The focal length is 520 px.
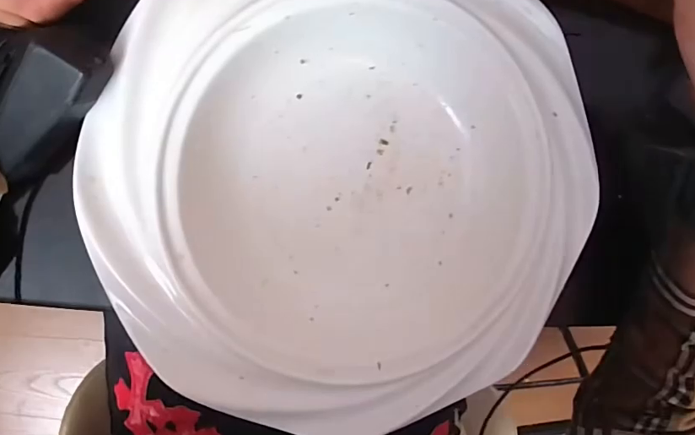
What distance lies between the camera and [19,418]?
0.952 meters

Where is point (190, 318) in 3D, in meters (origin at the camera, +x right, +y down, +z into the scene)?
(-0.061, 0.040, 0.195)

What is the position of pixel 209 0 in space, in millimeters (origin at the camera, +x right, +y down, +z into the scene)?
(-46, -78, 169)

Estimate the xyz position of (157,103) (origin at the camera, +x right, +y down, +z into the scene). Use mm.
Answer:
(-67, -42, 174)

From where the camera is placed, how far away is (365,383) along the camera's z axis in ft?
0.708

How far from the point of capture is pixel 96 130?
0.170m

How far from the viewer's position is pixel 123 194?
0.583ft

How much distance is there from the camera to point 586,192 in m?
0.221

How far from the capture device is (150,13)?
0.541ft

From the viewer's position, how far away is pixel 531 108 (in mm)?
209

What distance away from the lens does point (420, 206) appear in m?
0.241

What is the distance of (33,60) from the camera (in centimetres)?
14.1
